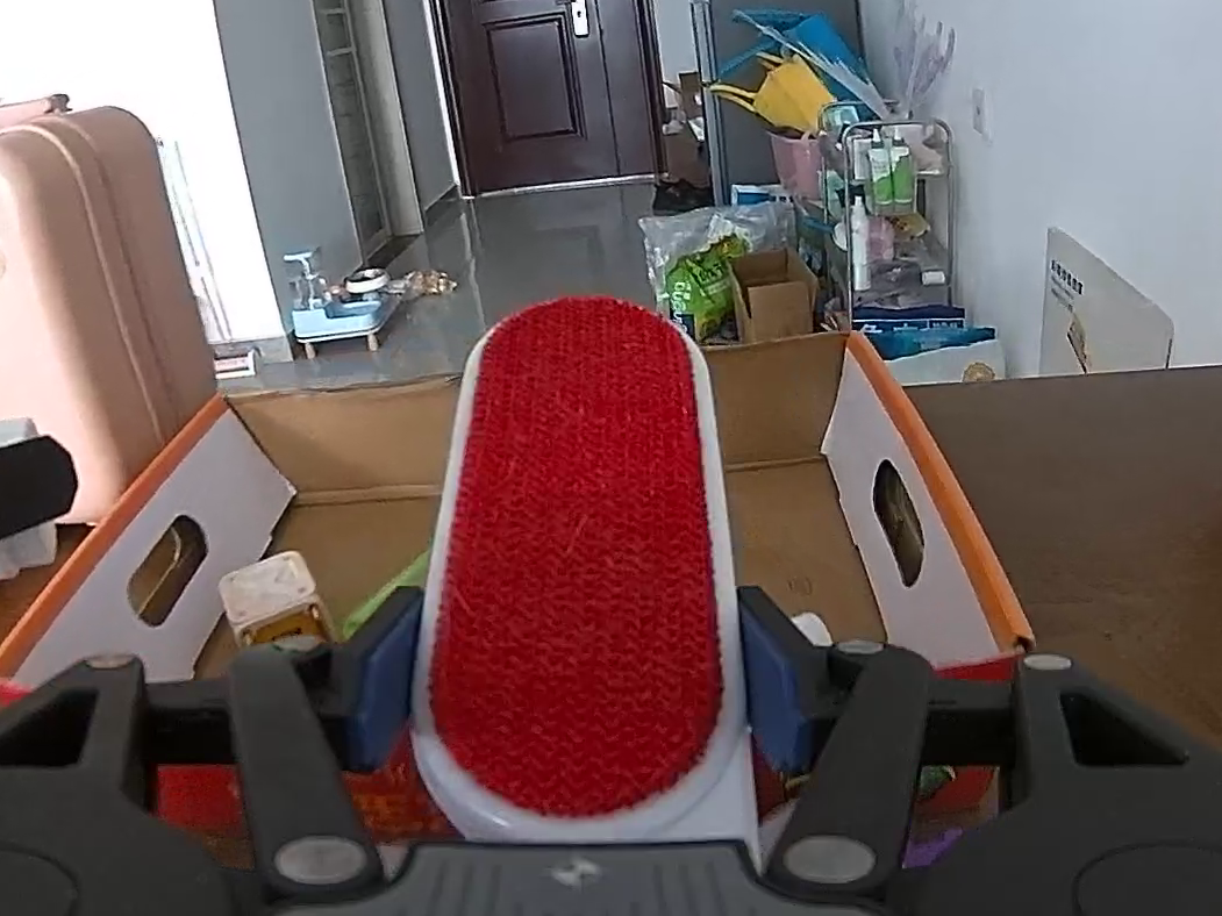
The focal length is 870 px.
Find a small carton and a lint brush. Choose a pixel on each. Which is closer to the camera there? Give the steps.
Small carton: pixel (276, 599), depth: about 33.0 cm
Lint brush: pixel (578, 552), depth: about 13.5 cm
Depths: 13.5 < 33.0
Answer: lint brush
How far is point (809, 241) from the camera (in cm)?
232.5
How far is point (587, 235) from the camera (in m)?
3.76
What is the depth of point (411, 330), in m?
3.00
